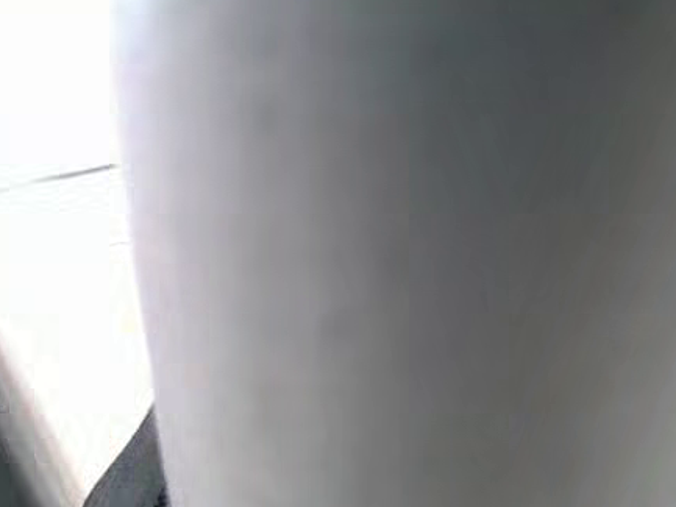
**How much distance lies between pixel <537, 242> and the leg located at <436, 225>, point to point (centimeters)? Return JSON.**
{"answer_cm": 0.7}

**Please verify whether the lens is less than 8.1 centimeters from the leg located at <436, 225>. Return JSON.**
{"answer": true}

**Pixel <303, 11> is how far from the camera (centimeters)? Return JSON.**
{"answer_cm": 4.2}

